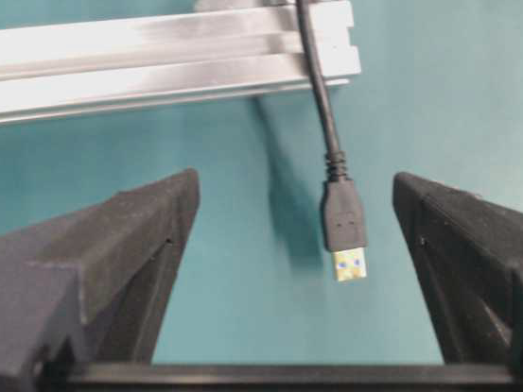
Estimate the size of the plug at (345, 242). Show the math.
Real size ≈ 4.0 cm
Edges: (338, 180), (349, 278)
Apparent size = √((349 − 338)² + (278 − 180)²) = 99 px
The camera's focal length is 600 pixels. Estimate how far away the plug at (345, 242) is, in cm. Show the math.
Distance = focal length × real size / apparent size = 600 × 4.0 / 99 = 24.2 cm
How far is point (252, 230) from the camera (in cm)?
25.3
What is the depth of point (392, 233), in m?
0.263
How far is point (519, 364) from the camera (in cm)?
9.0
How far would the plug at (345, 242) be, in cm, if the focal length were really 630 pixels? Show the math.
Distance = focal length × real size / apparent size = 630 × 4.0 / 99 = 25.5 cm
